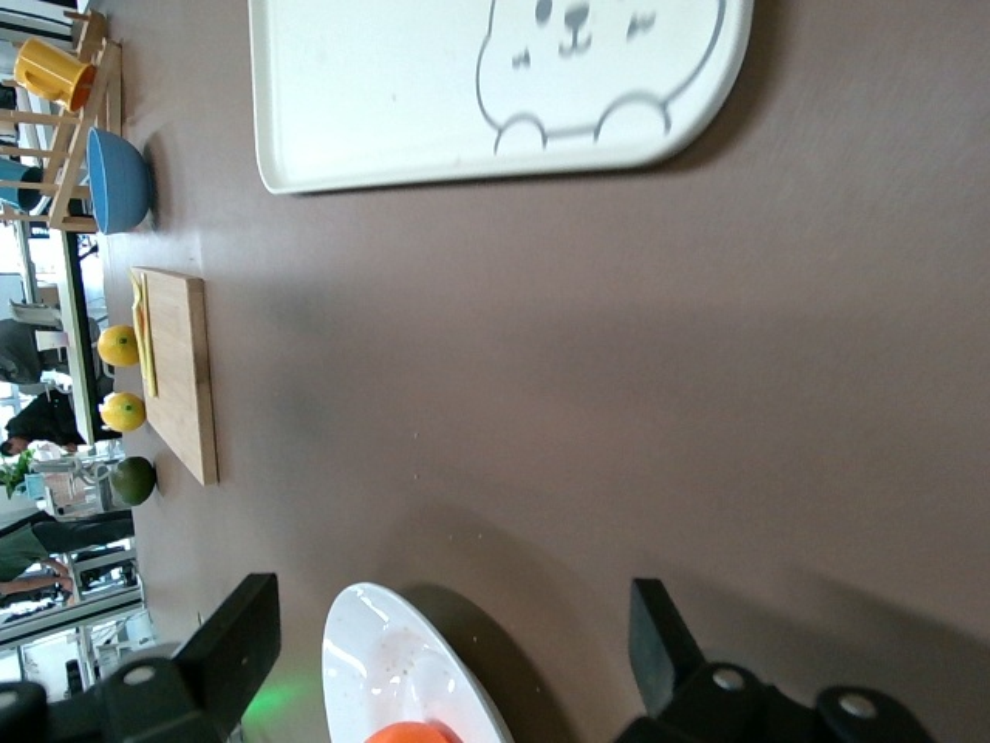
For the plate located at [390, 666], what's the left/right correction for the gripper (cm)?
left 5.7
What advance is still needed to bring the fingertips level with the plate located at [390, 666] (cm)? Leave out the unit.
20.1
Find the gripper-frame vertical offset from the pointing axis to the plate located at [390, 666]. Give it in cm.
down 15.1
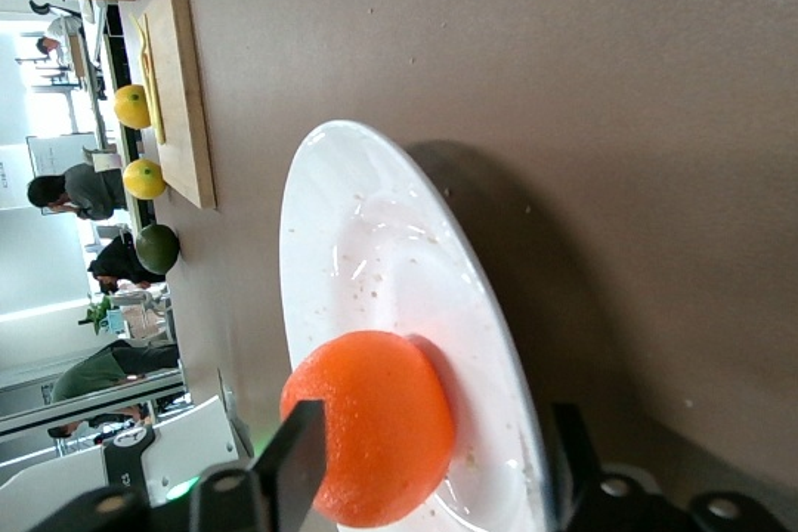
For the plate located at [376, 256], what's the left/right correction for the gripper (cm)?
left 3.4
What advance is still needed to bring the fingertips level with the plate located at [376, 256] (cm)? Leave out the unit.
10.4
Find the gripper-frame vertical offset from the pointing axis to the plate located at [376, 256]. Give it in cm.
up 3.3
